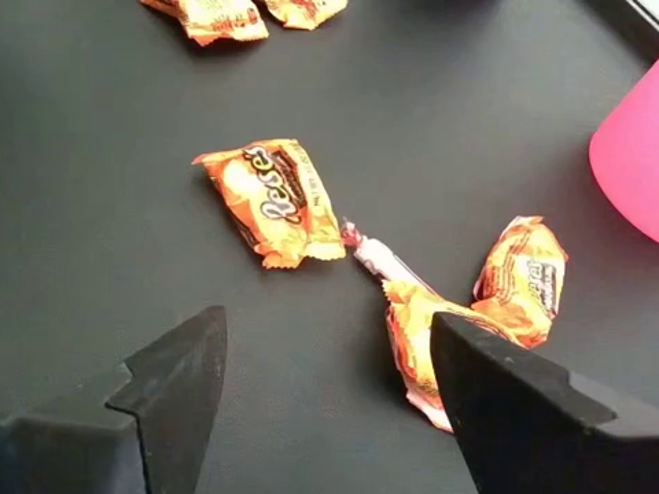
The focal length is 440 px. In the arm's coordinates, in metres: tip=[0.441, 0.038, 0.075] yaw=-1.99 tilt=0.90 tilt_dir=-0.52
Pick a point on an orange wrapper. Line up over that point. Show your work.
Orange wrapper: at (272, 202)
Going straight down, the gripper lands at: (290, 394)
Error right in the image ≈ -0.012 m
Error up in the image ≈ 0.080 m
Image right, in the arm's axes = (cos(yaw), sin(yaw)) = (cos(-1.99), sin(-1.99)) = (-0.407, -0.913)
Image up, in the arm's axes = (-sin(yaw), cos(yaw)) = (0.913, -0.407)
Move = error right × image right + error up × image up = -0.012 × (-0.407, -0.913) + 0.080 × (0.913, -0.407) = (0.078, -0.022) m
Target = tip + move = (0.441, 0.038) + (0.078, -0.022) = (0.519, 0.016) m
Length of the move = √(0.078² + (-0.022)²) = 0.081 m
Already lined up (within 0.02 m)? 0.081 ≥ 0.02, so no
